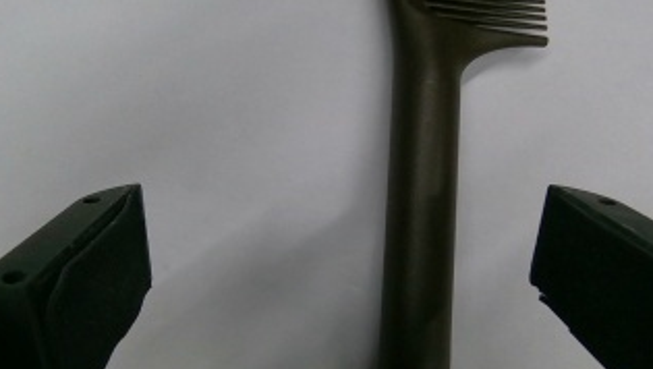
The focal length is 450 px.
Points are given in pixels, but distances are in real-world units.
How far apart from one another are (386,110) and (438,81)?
0.02m

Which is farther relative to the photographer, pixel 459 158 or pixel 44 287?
pixel 459 158

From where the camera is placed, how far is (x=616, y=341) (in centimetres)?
7.3

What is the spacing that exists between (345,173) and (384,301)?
0.04 metres

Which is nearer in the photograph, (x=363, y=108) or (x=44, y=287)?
(x=44, y=287)

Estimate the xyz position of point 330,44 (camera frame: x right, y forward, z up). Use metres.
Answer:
(0.001, 0.138, 0.042)

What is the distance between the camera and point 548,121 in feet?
0.46

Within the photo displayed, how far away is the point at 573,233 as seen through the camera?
0.08 meters

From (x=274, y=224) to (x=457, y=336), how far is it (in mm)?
65

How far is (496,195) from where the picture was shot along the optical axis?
5.45 inches

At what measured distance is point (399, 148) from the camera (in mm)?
125

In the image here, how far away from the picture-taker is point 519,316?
0.14 m

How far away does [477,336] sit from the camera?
13.5cm

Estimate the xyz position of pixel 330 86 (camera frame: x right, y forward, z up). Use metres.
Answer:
(0.001, 0.137, 0.029)

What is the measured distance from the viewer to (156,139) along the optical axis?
0.434 ft

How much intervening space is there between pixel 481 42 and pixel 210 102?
3.15 inches

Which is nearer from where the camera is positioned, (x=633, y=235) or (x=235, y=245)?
(x=633, y=235)

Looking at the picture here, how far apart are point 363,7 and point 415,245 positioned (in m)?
0.07

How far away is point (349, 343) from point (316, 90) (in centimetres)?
7.6

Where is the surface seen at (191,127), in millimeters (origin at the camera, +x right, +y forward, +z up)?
(-40, 133, 17)

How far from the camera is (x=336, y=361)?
0.431 ft
